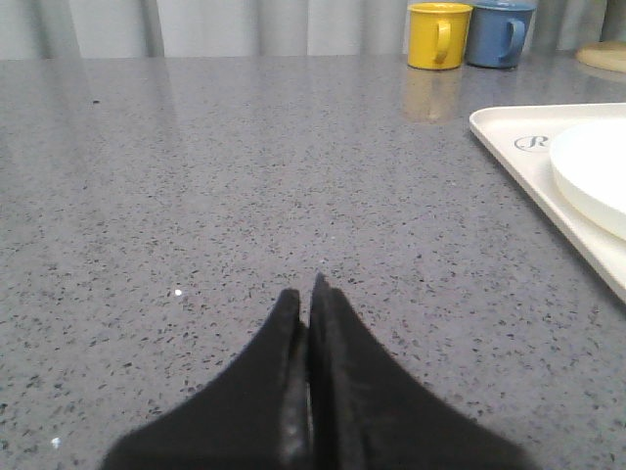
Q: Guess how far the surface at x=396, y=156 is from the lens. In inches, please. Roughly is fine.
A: It's roughly 14 inches from the lens.
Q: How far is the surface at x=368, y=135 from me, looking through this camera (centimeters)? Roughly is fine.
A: I'd say 39 centimeters.
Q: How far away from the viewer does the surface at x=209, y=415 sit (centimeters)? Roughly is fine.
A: I'd say 7 centimeters.
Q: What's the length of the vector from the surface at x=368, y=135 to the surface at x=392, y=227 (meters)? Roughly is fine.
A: It comes to 0.15 meters.
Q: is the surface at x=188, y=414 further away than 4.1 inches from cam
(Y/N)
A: N
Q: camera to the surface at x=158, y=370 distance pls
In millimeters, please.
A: It's roughly 181 millimeters from the lens.
